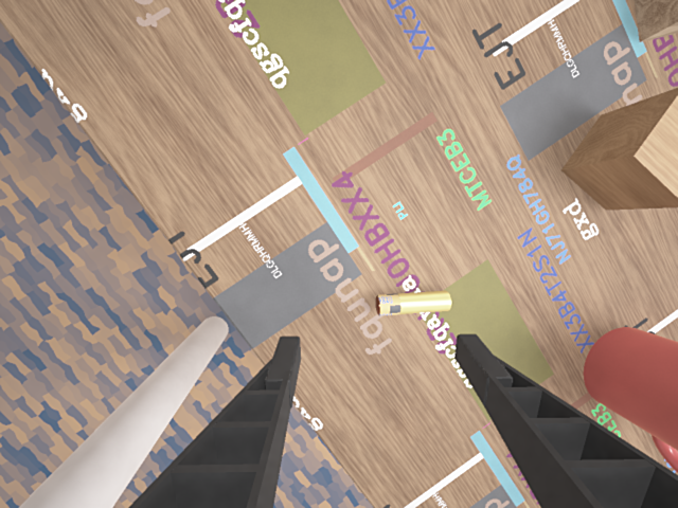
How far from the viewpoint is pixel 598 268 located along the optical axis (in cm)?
23.3

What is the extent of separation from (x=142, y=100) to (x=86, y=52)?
0.039 meters

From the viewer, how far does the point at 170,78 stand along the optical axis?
0.184 meters

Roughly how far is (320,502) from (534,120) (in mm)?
1384

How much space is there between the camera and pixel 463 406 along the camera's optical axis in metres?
0.232

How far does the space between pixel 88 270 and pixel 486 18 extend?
117.3 cm

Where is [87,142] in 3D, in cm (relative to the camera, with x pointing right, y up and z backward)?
(-75.6, 33.6, -90.7)

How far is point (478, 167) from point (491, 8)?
104 millimetres

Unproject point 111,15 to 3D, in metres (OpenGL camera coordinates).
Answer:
(-0.133, 0.140, -0.177)

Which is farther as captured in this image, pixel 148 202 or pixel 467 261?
pixel 467 261

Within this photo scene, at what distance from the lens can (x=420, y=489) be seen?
235 mm

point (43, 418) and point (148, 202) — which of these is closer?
point (148, 202)

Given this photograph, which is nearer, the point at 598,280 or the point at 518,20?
the point at 518,20

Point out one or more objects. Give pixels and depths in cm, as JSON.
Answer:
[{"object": "cube", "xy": [630, 156], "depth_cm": 17.4}, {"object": "battery", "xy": [412, 303], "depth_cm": 20.3}]

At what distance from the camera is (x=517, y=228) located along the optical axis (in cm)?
22.2

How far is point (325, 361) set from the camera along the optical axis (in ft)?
0.705

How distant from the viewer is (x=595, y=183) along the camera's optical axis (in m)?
0.210

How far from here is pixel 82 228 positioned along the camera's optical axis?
3.053 ft
